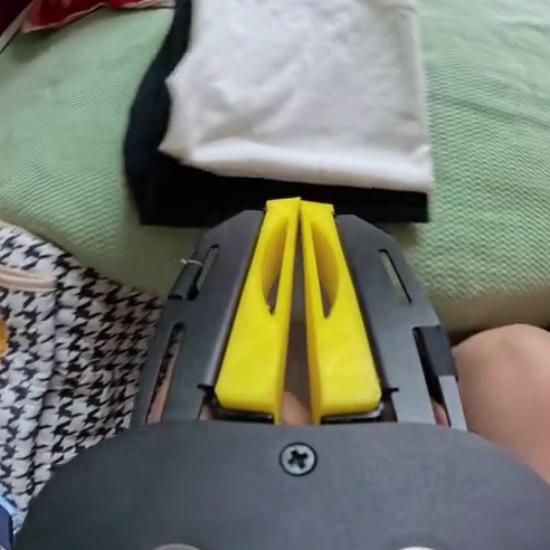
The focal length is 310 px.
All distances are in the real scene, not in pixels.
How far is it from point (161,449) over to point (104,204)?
38.0cm
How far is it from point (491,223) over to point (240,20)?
40.5cm
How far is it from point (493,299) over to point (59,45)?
89.6cm
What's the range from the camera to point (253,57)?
29.4cm
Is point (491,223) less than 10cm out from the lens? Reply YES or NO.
NO
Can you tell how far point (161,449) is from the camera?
5.6cm
